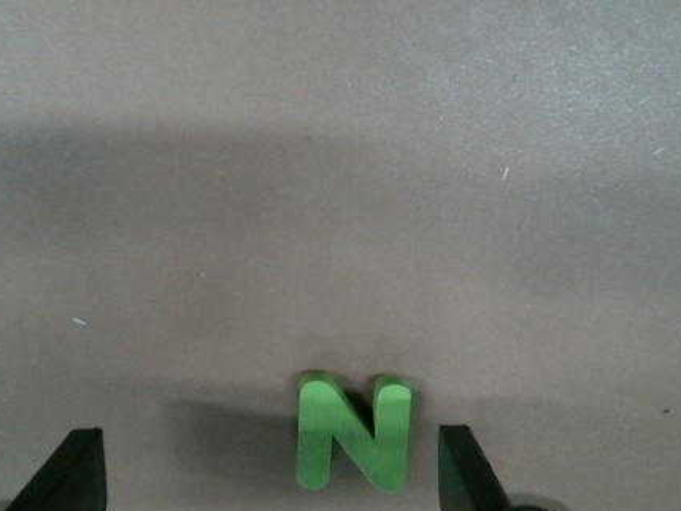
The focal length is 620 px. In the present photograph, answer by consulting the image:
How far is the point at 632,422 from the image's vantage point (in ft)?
0.581

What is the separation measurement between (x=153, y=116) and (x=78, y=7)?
0.033m

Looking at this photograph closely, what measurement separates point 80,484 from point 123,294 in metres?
0.050

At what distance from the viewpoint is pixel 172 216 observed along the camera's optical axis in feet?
0.529

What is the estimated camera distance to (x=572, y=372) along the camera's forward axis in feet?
0.569

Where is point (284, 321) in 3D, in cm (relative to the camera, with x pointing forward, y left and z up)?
(16.8, 1.5, -1.8)

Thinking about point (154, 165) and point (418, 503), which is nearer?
point (154, 165)

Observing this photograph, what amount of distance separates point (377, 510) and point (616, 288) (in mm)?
91

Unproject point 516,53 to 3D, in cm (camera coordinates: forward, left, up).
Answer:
(15.5, -4.5, 5.2)

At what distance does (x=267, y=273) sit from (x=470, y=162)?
2.40 inches

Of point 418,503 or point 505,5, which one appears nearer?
point 505,5

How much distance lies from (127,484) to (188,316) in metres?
0.054

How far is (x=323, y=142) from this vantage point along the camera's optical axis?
0.519 feet

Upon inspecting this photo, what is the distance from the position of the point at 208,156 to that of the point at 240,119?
13mm

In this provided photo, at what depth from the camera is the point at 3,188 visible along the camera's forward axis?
0.519 feet

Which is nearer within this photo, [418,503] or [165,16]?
[165,16]

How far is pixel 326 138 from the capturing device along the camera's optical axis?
0.158 meters

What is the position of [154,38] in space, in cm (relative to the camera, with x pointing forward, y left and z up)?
(15.2, 4.8, 5.5)

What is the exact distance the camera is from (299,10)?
0.151 metres

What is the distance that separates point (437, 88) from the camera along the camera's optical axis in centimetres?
15.6

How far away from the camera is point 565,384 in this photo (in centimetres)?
17.4
